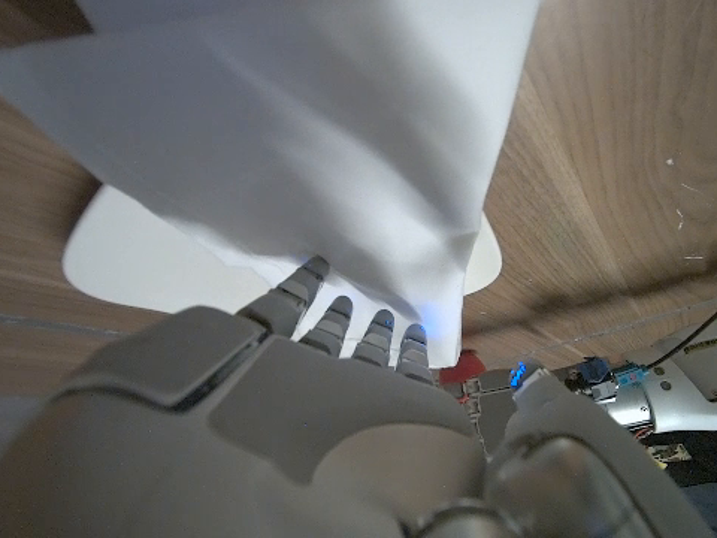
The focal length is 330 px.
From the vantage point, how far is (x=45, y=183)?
0.169 m

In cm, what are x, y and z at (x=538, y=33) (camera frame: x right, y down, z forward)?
(6.9, -8.3, 12.4)

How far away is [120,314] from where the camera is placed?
0.887 ft

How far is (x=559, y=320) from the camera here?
417mm

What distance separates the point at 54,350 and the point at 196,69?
312mm

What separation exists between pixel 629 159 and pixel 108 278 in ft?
1.066

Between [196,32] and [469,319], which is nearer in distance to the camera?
[196,32]

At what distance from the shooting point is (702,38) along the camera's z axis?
0.128m

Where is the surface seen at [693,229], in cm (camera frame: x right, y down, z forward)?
(27.6, -3.0, 25.2)

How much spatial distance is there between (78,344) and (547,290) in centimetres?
43.8

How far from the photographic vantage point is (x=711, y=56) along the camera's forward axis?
0.134m

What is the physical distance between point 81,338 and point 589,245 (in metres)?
0.427

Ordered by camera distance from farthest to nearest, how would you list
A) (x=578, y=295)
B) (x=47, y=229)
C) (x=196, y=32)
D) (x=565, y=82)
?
(x=578, y=295)
(x=47, y=229)
(x=565, y=82)
(x=196, y=32)

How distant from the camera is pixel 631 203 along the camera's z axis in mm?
215

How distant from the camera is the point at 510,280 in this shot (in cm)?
29.8

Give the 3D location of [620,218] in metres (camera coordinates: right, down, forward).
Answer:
(0.192, -0.034, 0.229)

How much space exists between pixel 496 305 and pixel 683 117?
21.9cm

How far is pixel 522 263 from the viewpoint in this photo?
0.273 m

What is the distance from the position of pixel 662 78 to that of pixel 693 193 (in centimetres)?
12.4

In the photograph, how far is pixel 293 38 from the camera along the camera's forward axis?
11.1cm

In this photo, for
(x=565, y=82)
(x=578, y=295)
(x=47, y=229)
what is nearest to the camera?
(x=565, y=82)

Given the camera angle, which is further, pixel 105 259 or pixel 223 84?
pixel 105 259
